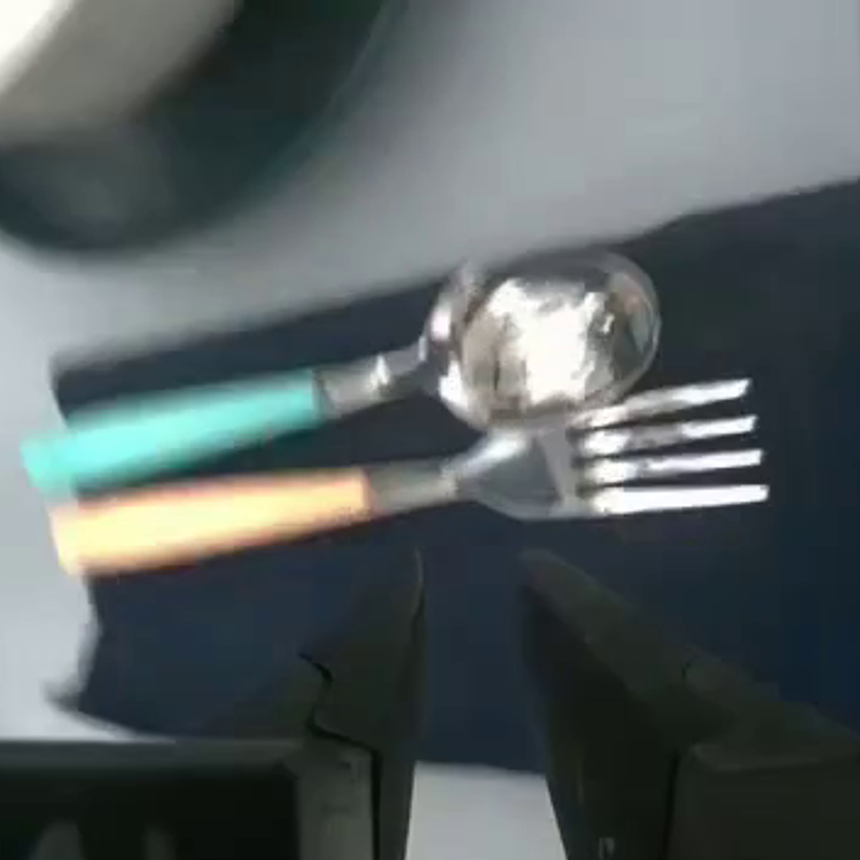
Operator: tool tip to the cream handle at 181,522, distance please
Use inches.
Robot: 4.9 in in a straight line.
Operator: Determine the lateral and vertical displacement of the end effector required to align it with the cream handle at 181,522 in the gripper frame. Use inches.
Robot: In the end effector's frame, pointing the fingers straight at the cream handle at 181,522 calls for a shift of 2.7 in left and 1.6 in down.
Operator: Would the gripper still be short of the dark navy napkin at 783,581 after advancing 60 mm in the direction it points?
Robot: no
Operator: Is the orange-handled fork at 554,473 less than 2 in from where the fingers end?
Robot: no
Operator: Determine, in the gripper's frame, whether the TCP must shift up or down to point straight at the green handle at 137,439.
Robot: For pointing at the green handle at 137,439, the required vertical shift in the tool frame is down.
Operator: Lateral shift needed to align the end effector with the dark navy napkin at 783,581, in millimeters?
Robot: For the dark navy napkin at 783,581: 62 mm right.
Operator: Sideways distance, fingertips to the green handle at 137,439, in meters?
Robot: Probably 0.082 m left.
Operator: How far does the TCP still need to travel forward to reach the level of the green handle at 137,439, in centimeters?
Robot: 11.1 cm in the pointing direction.
